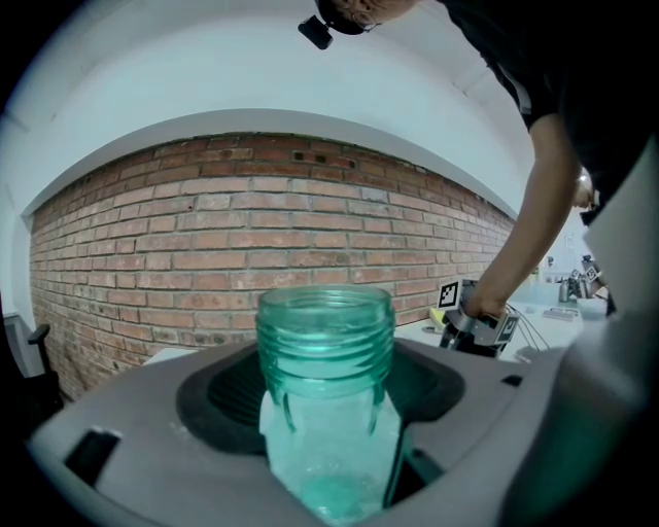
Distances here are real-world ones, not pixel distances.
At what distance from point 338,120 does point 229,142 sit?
0.37 m

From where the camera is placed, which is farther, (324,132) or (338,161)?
(338,161)

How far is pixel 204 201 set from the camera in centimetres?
38.6

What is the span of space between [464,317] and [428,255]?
1.528 feet

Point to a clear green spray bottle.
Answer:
(324, 345)

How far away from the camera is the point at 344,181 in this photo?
1.663ft

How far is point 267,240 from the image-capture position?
43.6 cm

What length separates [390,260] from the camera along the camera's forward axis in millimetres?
546

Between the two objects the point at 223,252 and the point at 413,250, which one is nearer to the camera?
the point at 223,252

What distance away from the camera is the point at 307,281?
46.4cm

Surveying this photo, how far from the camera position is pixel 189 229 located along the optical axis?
37.3 centimetres

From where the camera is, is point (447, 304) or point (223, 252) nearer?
point (447, 304)

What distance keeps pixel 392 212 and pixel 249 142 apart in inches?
22.83

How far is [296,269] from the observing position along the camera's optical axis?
457 millimetres

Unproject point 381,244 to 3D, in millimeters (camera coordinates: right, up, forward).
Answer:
(195, 72, 537)

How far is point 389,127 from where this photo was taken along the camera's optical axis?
1.316ft

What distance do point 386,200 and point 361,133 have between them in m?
0.26

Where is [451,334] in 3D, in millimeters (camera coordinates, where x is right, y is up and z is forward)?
(238, -134, 236)
